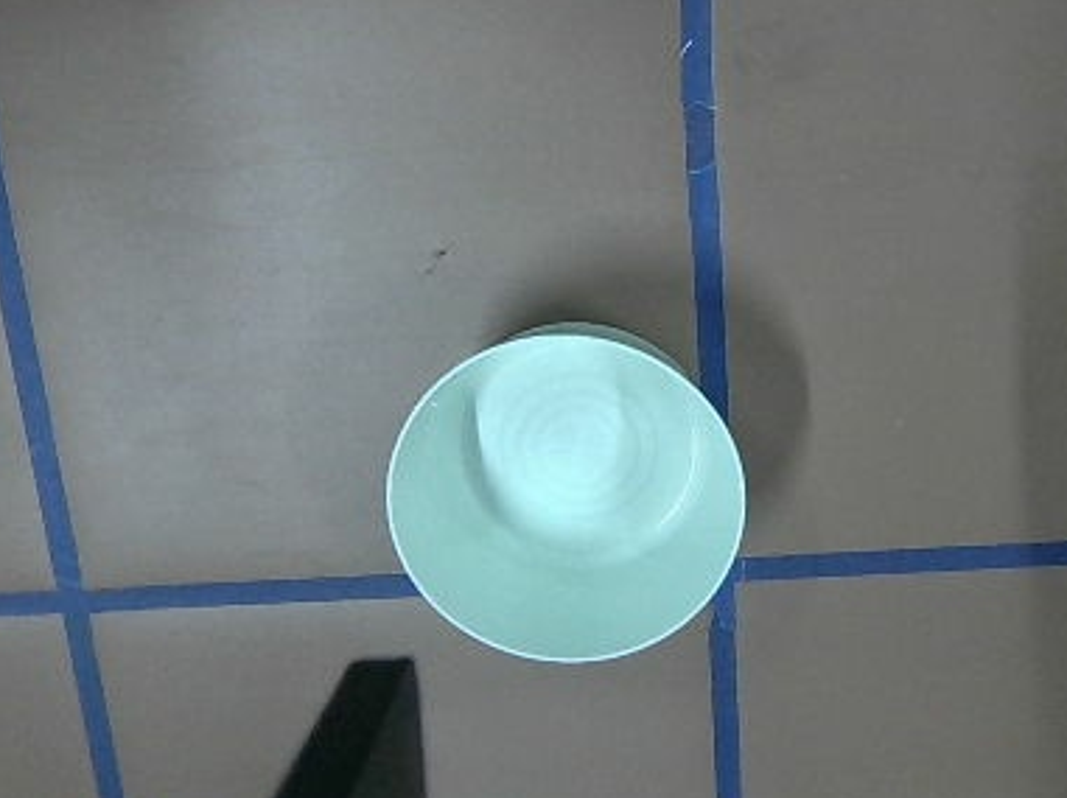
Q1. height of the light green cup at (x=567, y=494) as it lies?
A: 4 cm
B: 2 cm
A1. A

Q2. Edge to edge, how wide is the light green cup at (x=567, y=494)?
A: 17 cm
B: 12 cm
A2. B

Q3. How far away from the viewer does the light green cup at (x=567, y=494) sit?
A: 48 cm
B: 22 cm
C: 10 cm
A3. A

